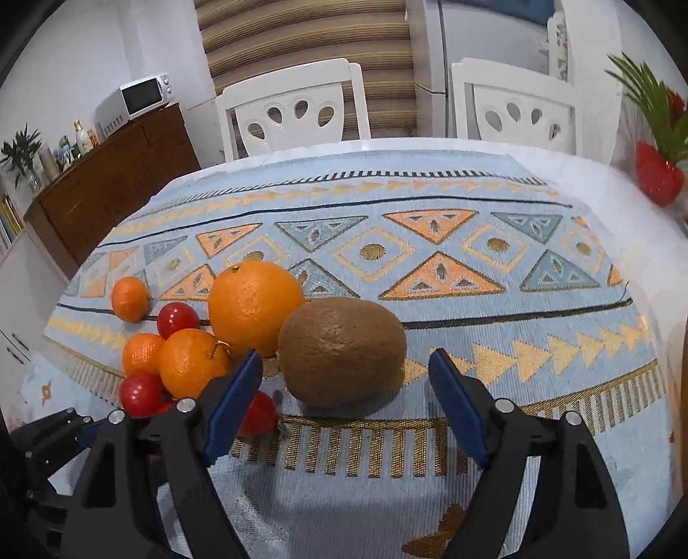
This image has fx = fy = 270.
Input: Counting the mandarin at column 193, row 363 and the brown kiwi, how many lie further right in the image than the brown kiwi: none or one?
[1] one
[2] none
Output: 2
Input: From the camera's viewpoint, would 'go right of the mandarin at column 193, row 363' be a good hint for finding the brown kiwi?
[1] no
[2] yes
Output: 2
